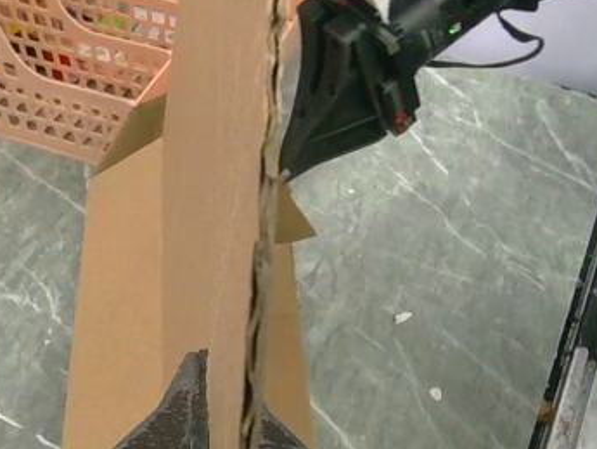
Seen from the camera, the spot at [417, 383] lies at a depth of 51.8cm.
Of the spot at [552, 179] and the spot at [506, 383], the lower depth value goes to the spot at [506, 383].
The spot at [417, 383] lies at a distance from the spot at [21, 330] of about 31.5cm.
